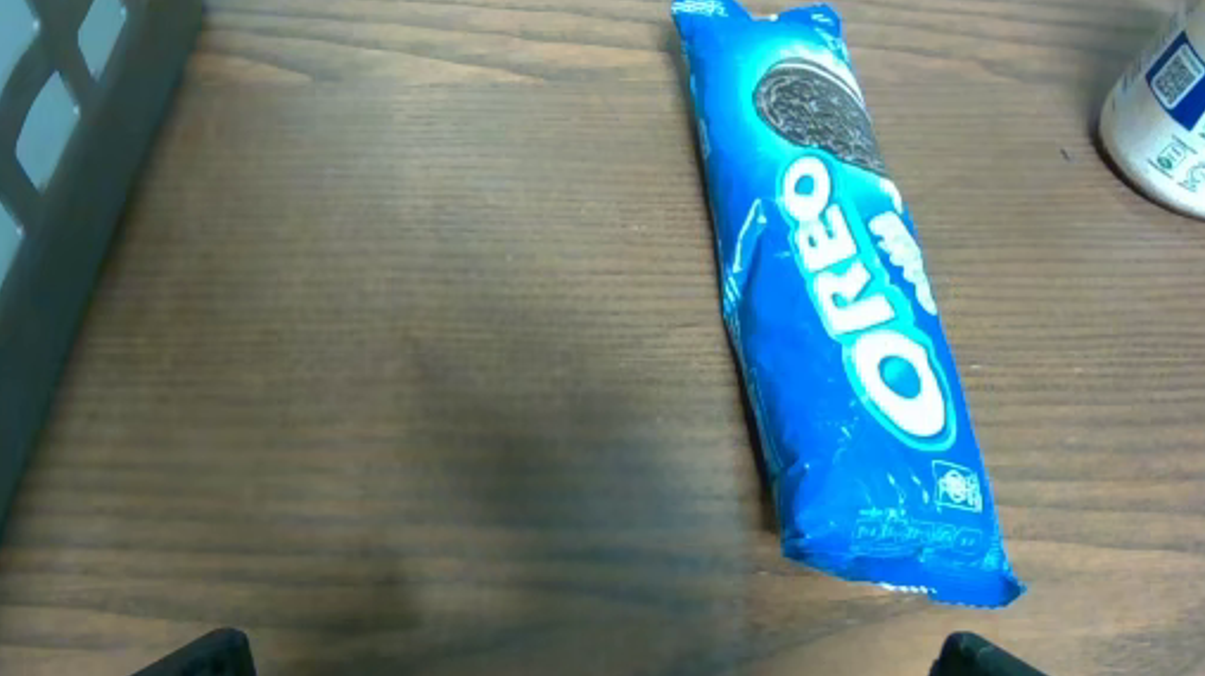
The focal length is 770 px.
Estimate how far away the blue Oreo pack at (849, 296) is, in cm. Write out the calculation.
True size ≈ 5.0 cm
Edges: (732, 332), (923, 275)
Size in pixels = √((923 - 732)² + (332 - 275)²) = 199 px
Depth = focal length × true size / size in pixels = 770 × 5.0 / 199 = 19.3 cm
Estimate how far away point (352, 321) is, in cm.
21.1
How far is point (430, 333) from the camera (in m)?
0.211
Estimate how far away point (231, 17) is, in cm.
26.5
